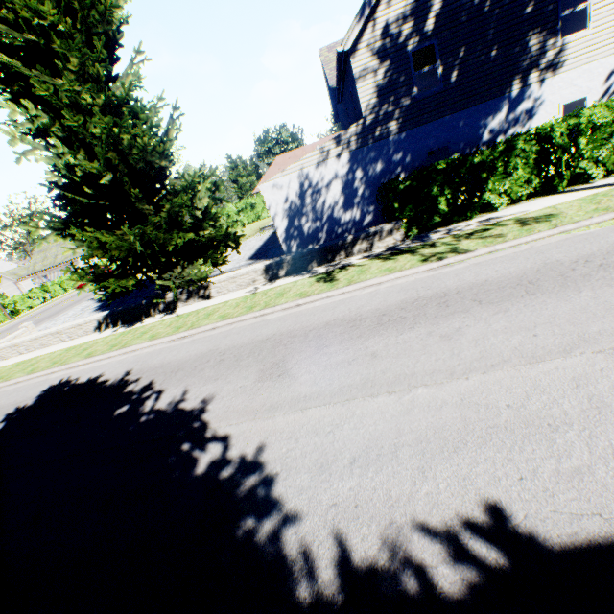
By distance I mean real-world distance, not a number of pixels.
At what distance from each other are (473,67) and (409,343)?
478 inches

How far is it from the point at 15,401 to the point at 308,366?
981 centimetres

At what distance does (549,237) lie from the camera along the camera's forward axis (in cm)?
757

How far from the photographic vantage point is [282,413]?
16.2 feet

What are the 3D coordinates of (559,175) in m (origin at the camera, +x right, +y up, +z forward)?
(8.95, 4.67, 10.87)

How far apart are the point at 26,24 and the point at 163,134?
429cm

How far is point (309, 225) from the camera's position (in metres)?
14.4

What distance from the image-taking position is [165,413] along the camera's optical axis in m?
6.04

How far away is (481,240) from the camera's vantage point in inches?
336

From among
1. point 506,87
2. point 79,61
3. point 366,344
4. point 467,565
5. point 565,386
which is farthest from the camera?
point 506,87

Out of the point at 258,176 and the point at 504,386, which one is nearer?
the point at 504,386

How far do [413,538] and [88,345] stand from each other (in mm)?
13270

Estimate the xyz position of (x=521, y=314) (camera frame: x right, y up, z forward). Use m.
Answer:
(3.64, -0.12, 5.21)

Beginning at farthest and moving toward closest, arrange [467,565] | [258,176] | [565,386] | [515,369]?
[258,176], [515,369], [565,386], [467,565]

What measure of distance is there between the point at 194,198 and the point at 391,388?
9.77 metres

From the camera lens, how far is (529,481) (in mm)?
2920

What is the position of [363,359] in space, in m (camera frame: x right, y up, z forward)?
(1.01, -0.94, 5.53)

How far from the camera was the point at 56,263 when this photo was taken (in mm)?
50750

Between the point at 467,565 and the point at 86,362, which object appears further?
the point at 86,362

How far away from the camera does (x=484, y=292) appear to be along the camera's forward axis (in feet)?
20.5

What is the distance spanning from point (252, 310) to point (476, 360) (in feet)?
21.3

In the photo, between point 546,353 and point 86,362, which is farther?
point 86,362

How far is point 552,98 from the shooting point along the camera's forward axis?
38.3 ft
